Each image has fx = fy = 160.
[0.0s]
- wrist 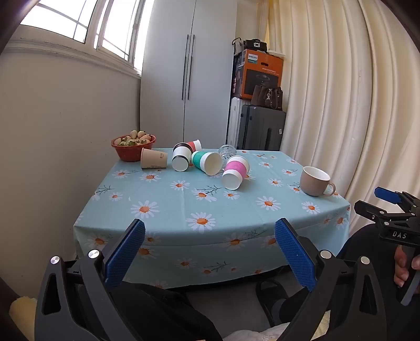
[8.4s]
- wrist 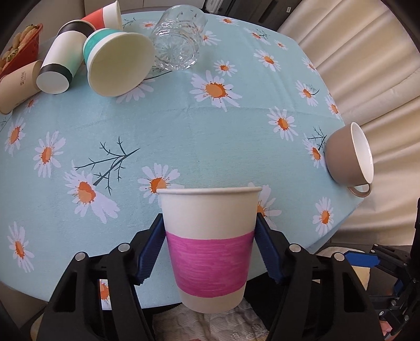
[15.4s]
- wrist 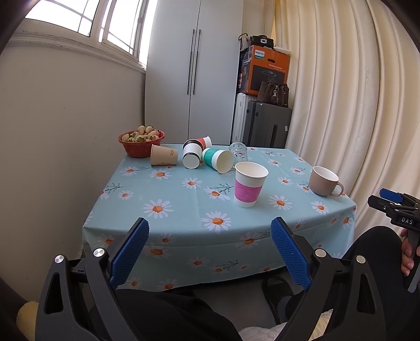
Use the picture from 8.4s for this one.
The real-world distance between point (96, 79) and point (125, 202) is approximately 5 inches.
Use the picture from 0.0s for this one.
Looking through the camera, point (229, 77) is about 61 inches away.
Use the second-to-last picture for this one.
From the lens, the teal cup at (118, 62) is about 4 inches away.
